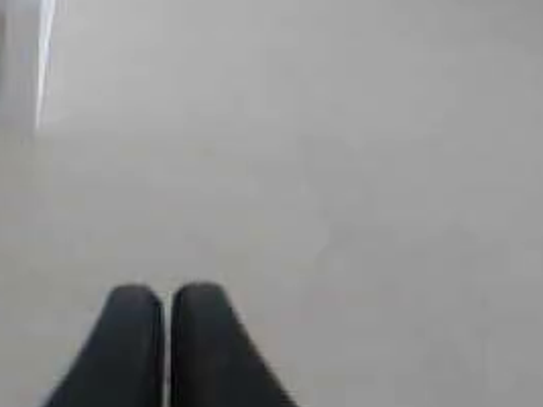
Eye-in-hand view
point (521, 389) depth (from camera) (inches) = 15
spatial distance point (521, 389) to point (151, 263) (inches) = 6
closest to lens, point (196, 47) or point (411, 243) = point (411, 243)
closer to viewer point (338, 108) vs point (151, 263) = point (151, 263)
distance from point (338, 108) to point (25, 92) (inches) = 6
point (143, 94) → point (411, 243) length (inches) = 6
